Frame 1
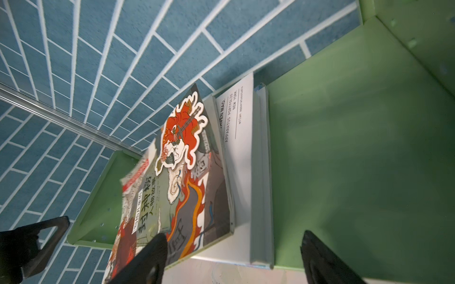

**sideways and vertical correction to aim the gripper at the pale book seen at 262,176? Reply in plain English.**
The lateral and vertical move bringing the gripper in line with the pale book seen at 262,176 is 28 mm right and 5 mm up.

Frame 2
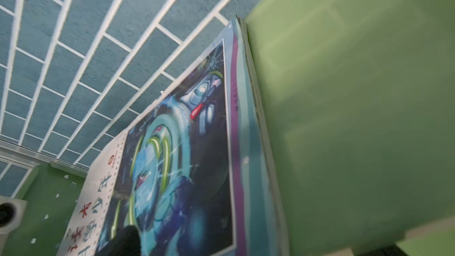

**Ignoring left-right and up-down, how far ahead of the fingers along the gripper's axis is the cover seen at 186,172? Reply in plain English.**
In the pointing direction, the distance still to close between the jaws and the cover seen at 186,172 is 57 mm.

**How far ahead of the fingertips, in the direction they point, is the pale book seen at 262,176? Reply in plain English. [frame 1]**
The fingertips would come level with the pale book seen at 262,176 after a forward move of 51 mm.

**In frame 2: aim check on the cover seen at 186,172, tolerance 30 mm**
No.

